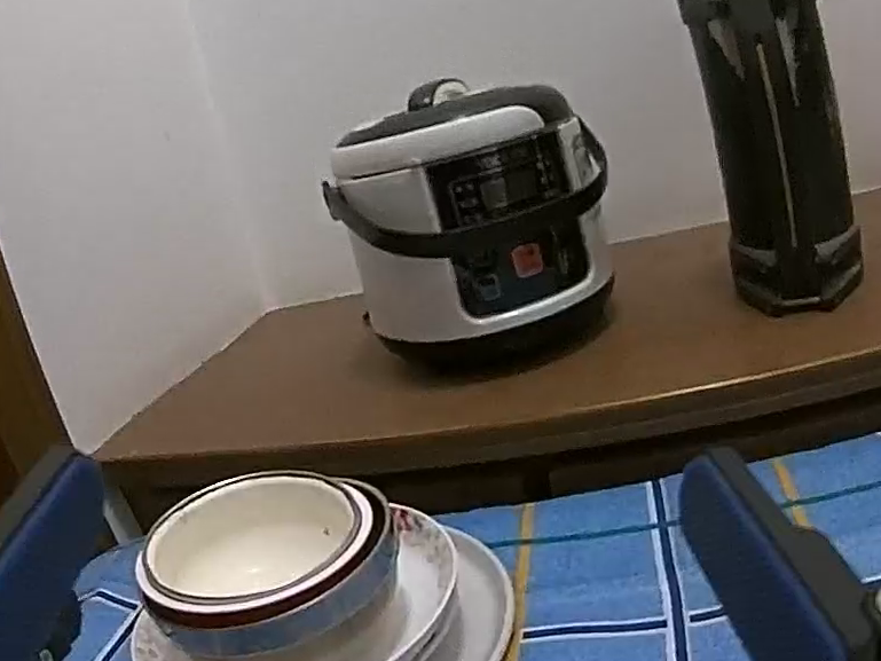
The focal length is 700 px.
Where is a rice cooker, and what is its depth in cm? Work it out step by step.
Location: (462, 198)
Opposite edges: (436, 81), (518, 355)
Size in the image = √((518 - 436)² + (355 - 81)²) = 286 px
True size ≈ 21.8 cm
Depth = focal length × true size / size in the image = 700 × 21.8 / 286 = 53.4 cm
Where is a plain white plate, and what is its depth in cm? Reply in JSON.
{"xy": [474, 643], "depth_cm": 30.9}
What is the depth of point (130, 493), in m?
0.57
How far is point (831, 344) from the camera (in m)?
0.40
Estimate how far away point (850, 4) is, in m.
0.64
